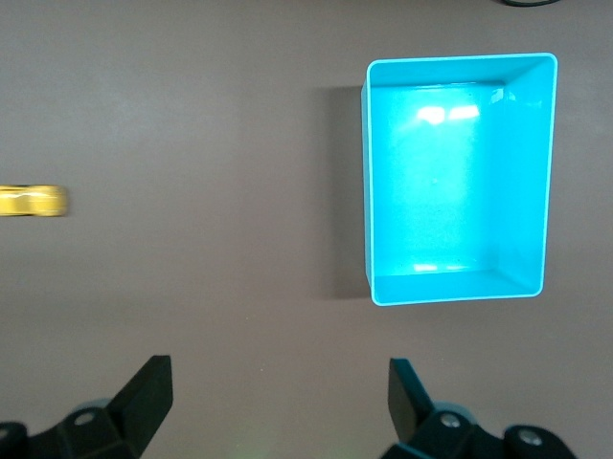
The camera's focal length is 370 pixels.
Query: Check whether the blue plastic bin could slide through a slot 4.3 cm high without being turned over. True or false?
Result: false
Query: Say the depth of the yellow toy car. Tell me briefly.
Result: Estimated at 54.9 cm.
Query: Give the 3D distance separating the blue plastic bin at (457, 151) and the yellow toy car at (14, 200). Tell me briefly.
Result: About 68.1 cm, straight-line.
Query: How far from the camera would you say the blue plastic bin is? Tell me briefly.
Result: Looks like 58.4 cm.
